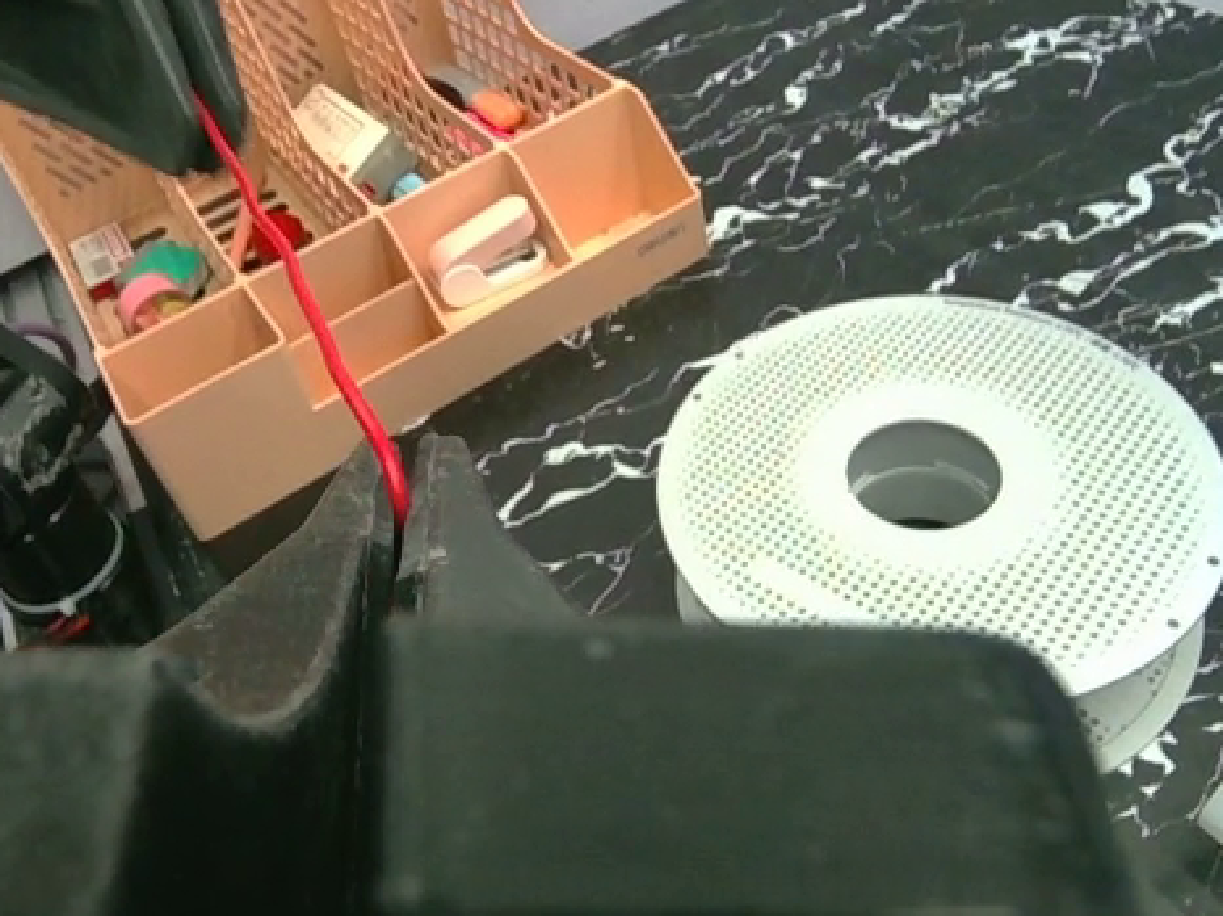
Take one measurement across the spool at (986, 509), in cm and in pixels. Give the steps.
Real span ~ 19.5 cm
Edge pixels: (686, 402), (1215, 591)
Span in the image = sqrt((1215 - 686)**2 + (591 - 402)**2) = 562 px
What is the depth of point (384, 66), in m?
0.759
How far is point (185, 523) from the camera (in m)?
0.581
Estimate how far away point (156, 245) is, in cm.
76.2
